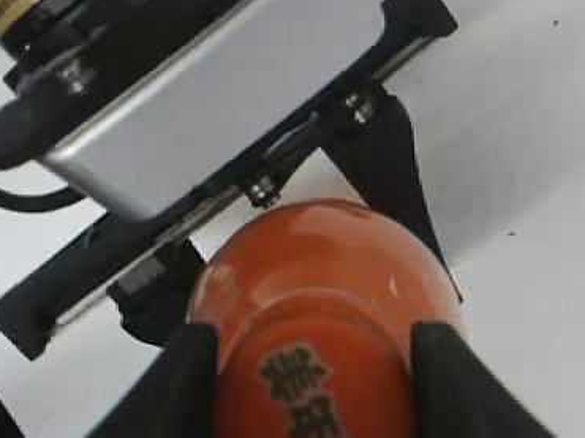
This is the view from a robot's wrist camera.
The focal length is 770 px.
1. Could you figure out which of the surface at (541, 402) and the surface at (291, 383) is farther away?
surface at (541, 402)
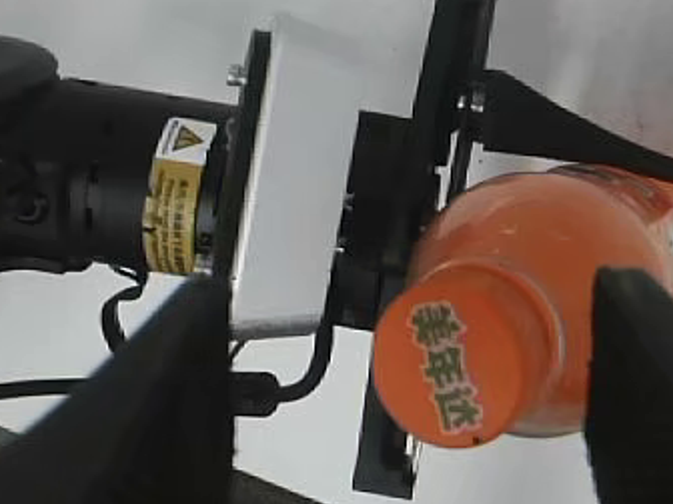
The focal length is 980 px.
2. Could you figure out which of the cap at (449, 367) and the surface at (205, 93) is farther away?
surface at (205, 93)
